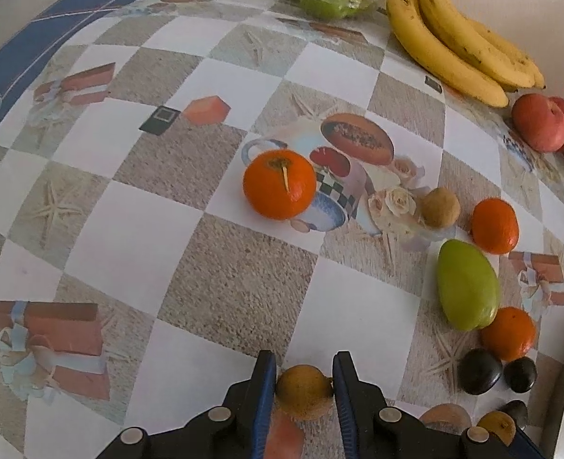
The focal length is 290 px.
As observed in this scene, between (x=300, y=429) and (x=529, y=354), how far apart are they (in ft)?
0.619

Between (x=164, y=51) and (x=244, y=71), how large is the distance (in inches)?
3.08

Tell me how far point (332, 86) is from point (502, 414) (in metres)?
0.252

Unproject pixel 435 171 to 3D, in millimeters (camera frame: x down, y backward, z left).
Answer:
(-47, -192, -111)

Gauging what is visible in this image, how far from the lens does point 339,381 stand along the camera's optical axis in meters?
0.100

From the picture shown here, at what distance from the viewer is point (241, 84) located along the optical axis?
0.196 m

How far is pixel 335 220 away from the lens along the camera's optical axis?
165 mm

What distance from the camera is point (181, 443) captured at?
0.057 meters

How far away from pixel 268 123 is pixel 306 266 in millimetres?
98

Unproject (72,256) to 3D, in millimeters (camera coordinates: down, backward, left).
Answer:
(9, -135, 120)

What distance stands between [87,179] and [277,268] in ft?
0.436

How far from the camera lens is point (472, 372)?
0.126 metres

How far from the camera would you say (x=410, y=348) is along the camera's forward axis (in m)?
0.142

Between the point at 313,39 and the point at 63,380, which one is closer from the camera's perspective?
the point at 63,380

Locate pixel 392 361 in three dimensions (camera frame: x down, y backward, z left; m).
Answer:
(0.070, -0.138, -0.060)

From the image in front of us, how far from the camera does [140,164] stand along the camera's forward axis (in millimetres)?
162

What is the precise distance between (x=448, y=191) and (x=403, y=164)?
0.130 feet

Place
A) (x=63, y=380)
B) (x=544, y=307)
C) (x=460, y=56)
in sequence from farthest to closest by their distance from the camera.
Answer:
(x=460, y=56) → (x=544, y=307) → (x=63, y=380)

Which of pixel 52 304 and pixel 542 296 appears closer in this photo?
pixel 52 304

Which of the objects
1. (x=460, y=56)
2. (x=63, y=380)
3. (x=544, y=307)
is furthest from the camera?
(x=460, y=56)

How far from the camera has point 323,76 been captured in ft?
0.689

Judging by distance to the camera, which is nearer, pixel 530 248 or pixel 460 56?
pixel 530 248

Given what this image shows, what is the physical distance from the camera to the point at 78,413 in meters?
0.104
